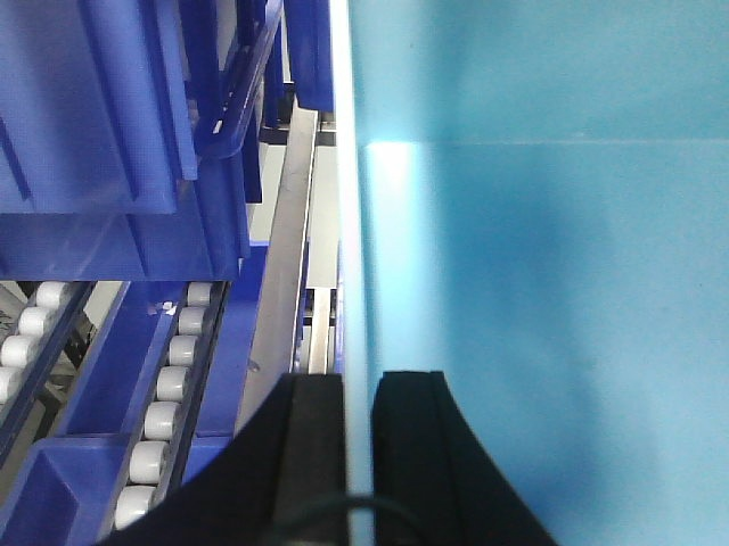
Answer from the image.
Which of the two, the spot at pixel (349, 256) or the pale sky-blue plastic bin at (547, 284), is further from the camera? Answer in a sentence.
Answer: Of the spot at pixel (349, 256) and the pale sky-blue plastic bin at (547, 284), the one farther from the camera is the pale sky-blue plastic bin at (547, 284).
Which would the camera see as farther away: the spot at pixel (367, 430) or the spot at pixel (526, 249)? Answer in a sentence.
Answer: Of the spot at pixel (367, 430) and the spot at pixel (526, 249), the one farther from the camera is the spot at pixel (526, 249).
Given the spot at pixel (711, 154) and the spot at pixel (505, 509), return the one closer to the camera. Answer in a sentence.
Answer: For the spot at pixel (711, 154) versus the spot at pixel (505, 509), closer to the camera is the spot at pixel (505, 509).
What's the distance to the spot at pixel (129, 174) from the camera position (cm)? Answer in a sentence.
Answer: In this image, the depth of the spot at pixel (129, 174) is roughly 35.5 centimetres.
